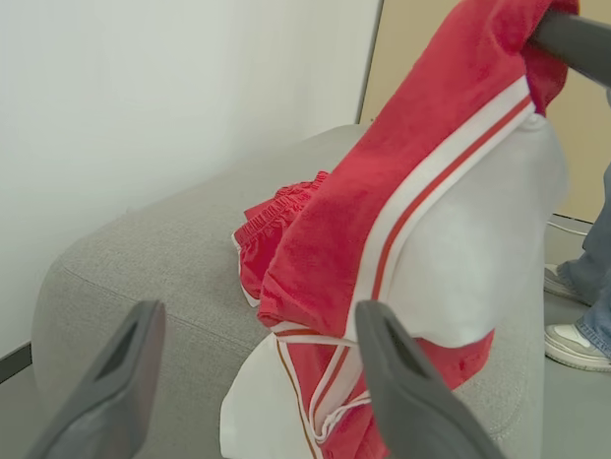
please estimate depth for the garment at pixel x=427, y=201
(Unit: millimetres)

225

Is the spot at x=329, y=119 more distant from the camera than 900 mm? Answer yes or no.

Yes.

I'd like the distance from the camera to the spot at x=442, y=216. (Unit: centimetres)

22.7

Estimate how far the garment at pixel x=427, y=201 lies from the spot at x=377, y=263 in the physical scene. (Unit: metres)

0.036

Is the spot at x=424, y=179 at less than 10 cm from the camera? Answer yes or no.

No.

